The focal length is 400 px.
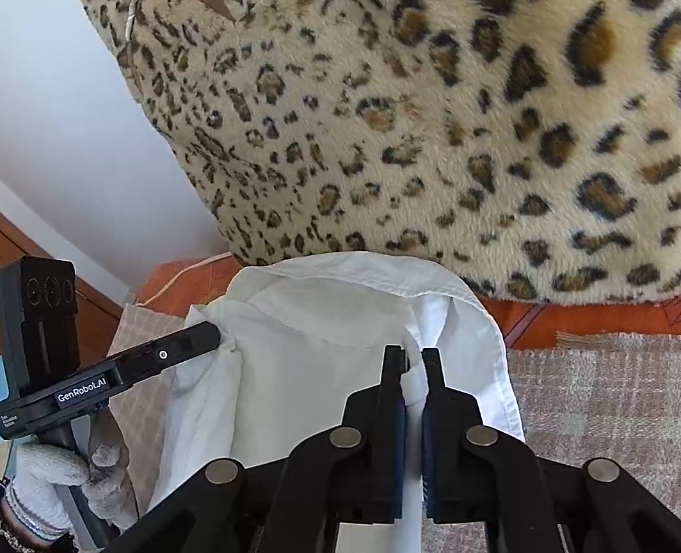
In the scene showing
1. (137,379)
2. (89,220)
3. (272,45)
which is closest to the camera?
(272,45)

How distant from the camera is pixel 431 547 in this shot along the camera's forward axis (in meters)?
0.147

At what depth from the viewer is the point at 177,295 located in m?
0.479

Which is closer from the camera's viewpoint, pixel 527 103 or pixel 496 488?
pixel 496 488

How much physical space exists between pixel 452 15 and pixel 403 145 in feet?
0.232

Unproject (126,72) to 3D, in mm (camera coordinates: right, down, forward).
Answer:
(-183, -161, 259)

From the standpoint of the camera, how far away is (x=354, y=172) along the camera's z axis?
0.673ft

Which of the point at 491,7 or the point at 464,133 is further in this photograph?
the point at 464,133

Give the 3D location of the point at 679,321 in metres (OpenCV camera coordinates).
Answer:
(0.152, 0.023, 0.130)

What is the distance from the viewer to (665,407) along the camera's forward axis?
11.5cm

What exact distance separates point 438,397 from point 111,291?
73.54 inches

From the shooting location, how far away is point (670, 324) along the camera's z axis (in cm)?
13.3

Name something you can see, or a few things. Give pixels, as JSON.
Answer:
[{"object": "garment", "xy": [324, 354]}]

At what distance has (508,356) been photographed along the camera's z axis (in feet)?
0.578

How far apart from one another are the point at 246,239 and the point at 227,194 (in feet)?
0.134

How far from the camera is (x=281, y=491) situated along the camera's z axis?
6.6 centimetres

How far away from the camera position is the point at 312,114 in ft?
0.643

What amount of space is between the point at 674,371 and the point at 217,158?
0.302m
